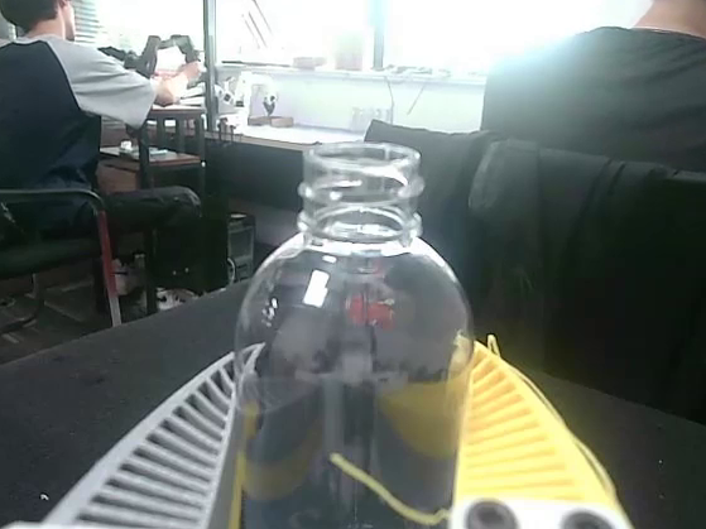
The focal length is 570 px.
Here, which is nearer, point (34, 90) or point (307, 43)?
point (34, 90)

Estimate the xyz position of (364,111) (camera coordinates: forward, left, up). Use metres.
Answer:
(2.083, -0.042, 0.560)

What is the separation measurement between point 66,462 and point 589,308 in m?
0.50

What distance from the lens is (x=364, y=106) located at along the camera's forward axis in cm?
207.9

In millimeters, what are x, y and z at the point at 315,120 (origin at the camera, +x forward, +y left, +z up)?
(2186, 146, 554)

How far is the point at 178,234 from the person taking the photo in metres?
1.69

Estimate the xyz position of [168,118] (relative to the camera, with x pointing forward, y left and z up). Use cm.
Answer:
(169.5, 54.9, 43.6)

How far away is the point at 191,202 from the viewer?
1.57 metres

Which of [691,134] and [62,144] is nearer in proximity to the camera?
[691,134]

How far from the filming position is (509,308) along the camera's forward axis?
0.63 meters

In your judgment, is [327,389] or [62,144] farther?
[62,144]

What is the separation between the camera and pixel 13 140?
1.43m

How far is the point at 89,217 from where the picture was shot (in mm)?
1456

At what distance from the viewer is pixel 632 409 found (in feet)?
1.35

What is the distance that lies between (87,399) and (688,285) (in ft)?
1.84

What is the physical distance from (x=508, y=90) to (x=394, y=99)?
1.39 metres

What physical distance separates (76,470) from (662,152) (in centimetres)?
60.2

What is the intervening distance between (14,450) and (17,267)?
1.24m

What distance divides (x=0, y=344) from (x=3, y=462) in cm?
152.4

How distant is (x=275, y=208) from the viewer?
1.98 m

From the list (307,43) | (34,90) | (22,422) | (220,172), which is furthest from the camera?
(307,43)

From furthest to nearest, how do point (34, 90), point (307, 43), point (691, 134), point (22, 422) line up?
1. point (307, 43)
2. point (34, 90)
3. point (691, 134)
4. point (22, 422)

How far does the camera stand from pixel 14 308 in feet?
5.95
